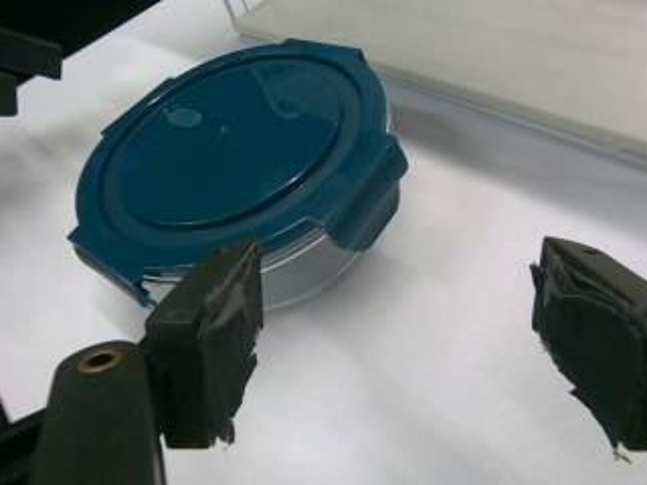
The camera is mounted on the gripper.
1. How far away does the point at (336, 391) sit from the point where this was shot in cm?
19.0 cm
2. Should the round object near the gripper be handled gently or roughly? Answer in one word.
Gently
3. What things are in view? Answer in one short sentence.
A round clear container with a dark teal clip-on lid, two worn black gripper fingers, and a pale board lie on or above a white surface.
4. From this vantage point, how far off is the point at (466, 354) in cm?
18.1 cm
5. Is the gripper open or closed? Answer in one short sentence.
The gripper is open.
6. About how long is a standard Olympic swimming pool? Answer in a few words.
50 metres long
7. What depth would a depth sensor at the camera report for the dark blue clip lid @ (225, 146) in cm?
19.7 cm
